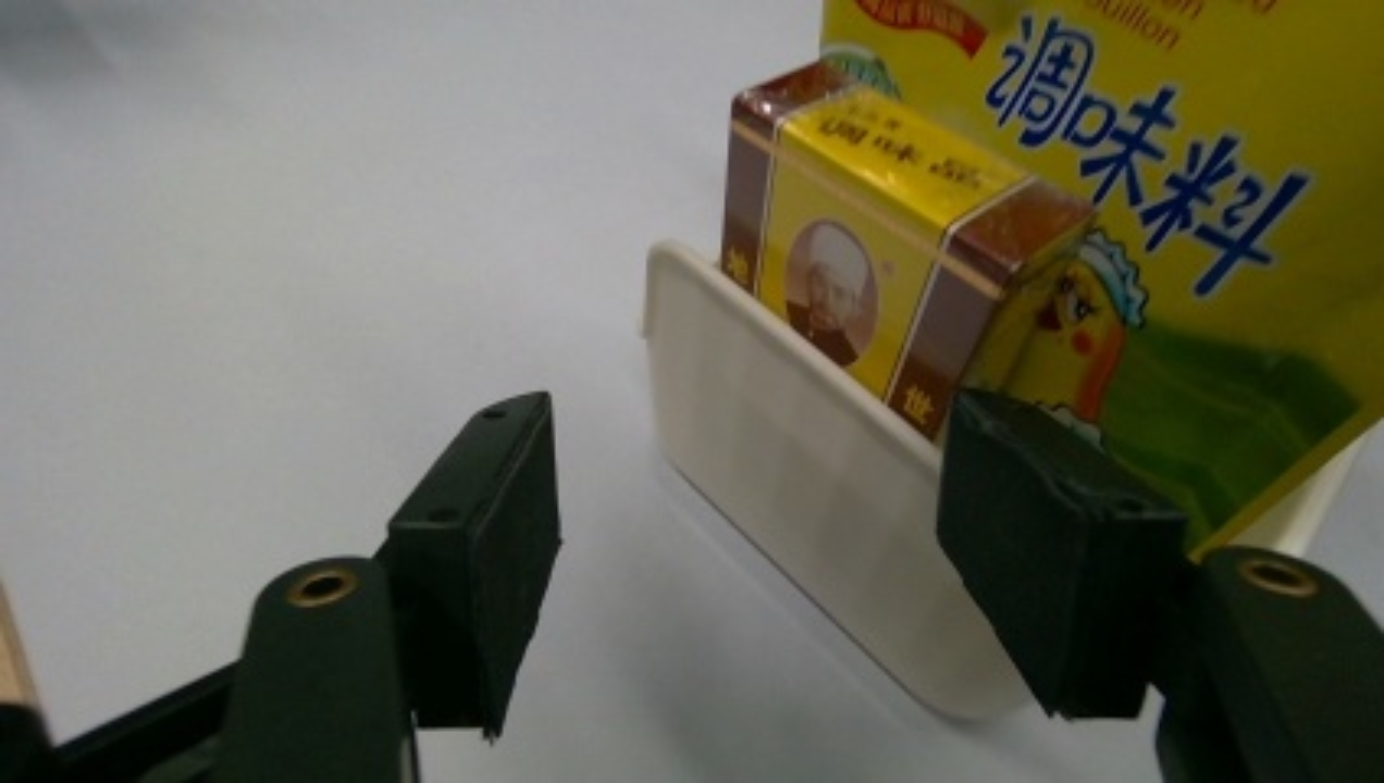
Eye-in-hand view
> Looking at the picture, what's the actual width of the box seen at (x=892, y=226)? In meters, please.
around 0.057 m
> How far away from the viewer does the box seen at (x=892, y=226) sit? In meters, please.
around 0.114 m
